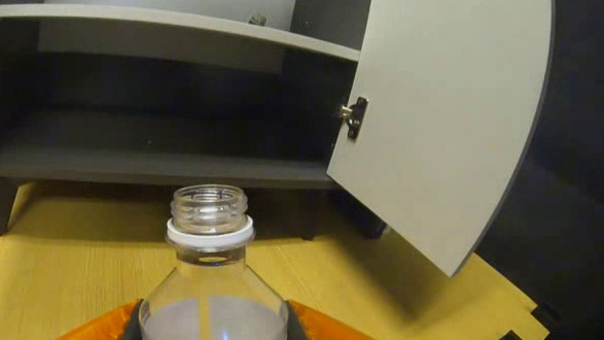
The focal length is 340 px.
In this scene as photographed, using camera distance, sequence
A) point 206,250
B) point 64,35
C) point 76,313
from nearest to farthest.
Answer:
point 206,250, point 76,313, point 64,35

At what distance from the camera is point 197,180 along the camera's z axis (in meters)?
0.324

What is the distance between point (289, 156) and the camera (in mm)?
443

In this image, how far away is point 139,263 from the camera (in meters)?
0.318

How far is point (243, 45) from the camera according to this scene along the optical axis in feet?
1.738

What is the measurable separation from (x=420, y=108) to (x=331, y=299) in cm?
25.3

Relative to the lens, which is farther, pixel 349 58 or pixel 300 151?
pixel 300 151

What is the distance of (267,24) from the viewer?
592 mm

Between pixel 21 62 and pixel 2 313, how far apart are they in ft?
1.185

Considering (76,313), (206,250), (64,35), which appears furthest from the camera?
(64,35)

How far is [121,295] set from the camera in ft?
0.882

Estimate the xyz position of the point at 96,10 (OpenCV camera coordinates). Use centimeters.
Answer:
(-18.1, -17.3, 22.9)

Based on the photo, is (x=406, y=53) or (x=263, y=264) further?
(x=263, y=264)

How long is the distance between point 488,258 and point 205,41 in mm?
763

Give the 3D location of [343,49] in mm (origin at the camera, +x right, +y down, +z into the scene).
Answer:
(57, -163, 377)

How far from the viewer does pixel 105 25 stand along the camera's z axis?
1.332 feet

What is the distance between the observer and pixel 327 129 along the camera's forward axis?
0.452 meters

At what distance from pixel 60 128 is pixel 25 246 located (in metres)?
0.179

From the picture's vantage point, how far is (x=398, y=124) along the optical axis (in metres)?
0.335

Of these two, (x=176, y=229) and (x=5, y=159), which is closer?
(x=176, y=229)

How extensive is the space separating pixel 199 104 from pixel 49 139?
0.928 feet

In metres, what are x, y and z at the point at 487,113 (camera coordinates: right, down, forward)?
(0.163, -0.052, 0.248)

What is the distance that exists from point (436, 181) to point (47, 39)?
576mm
